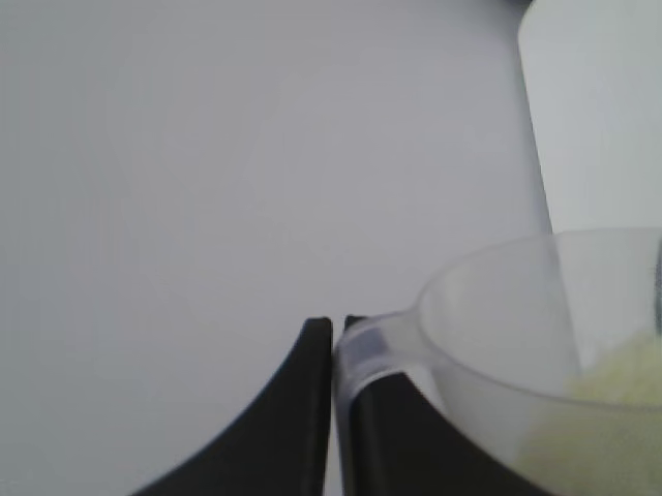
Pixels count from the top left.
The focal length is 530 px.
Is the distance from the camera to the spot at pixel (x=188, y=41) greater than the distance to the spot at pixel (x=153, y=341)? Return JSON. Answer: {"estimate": true}
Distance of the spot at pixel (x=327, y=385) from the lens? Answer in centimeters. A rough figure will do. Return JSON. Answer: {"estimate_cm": 10}
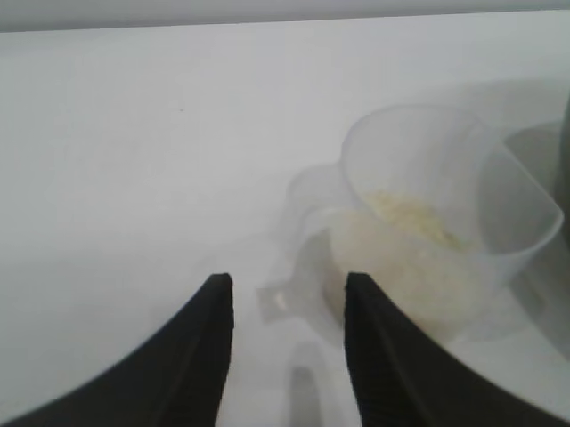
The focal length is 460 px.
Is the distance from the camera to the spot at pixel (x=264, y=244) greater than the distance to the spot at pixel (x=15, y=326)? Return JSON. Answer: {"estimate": true}
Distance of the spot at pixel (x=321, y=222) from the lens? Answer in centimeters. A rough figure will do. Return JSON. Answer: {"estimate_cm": 24}
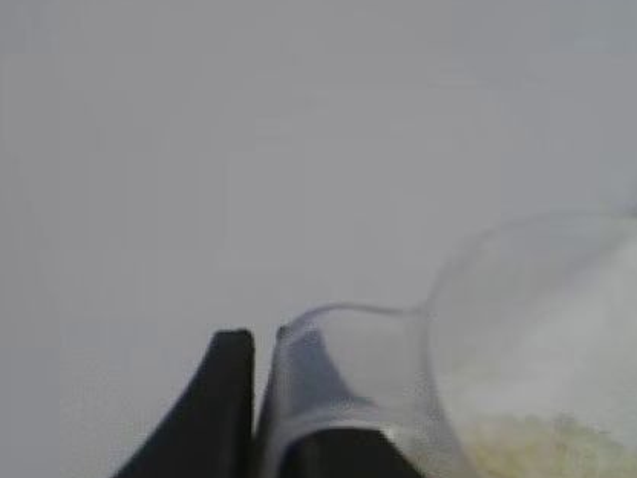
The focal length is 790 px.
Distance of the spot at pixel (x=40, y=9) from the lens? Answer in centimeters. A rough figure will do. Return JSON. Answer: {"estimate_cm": 44}
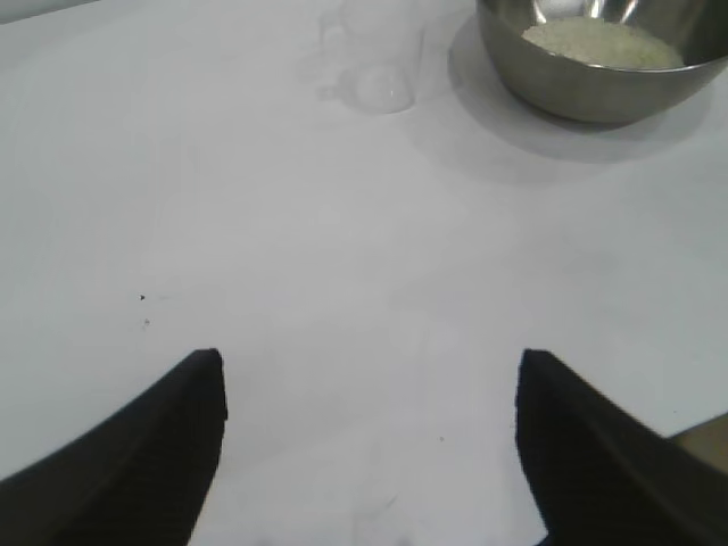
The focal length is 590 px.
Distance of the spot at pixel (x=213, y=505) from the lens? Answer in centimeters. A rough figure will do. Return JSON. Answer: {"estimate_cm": 32}
